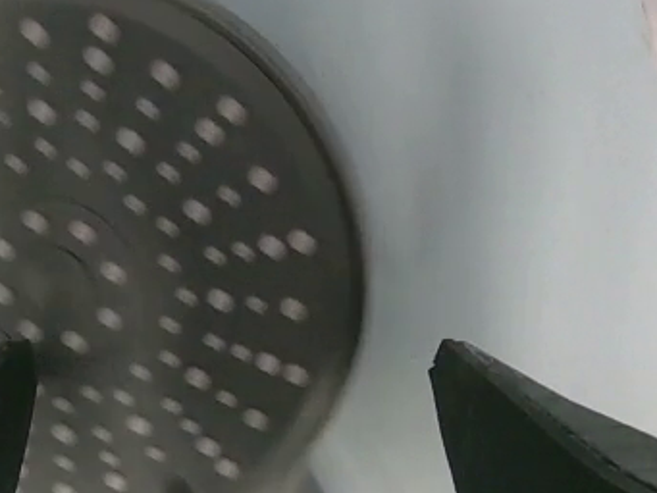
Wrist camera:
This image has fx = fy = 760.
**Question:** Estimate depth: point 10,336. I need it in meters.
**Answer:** Maybe 0.156 m.

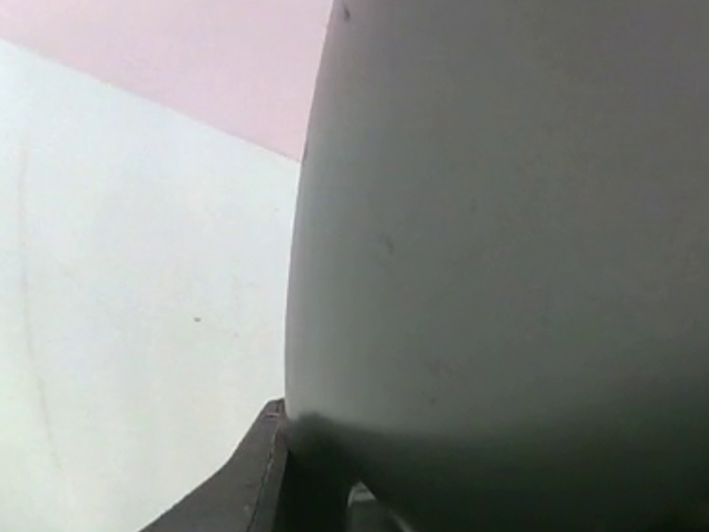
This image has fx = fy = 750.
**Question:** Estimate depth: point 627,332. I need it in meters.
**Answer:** Maybe 0.060 m.

